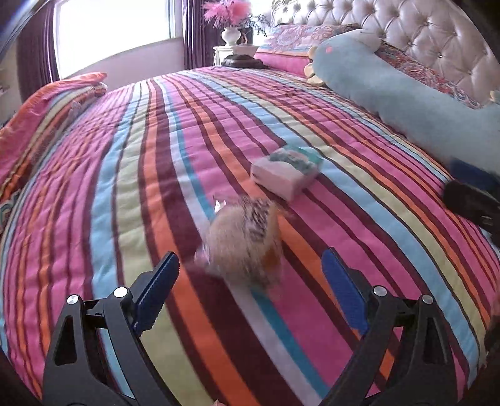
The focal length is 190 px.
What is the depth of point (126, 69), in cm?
153.4
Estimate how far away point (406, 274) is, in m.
0.13
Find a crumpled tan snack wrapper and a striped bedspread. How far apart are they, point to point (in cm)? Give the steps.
Crumpled tan snack wrapper: at (244, 242), depth ~ 13.2 cm
Striped bedspread: at (124, 174), depth ~ 21.4 cm
Gap in the image plane ~ 17.3 cm
Depth gap = 21.4 - 13.2 = 8.2 cm
Distance = sqrt(gap in the image plane**2 + depth gap**2) = sqrt(17.3**2 + 8.2**2) = 19.1 cm
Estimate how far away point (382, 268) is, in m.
0.14
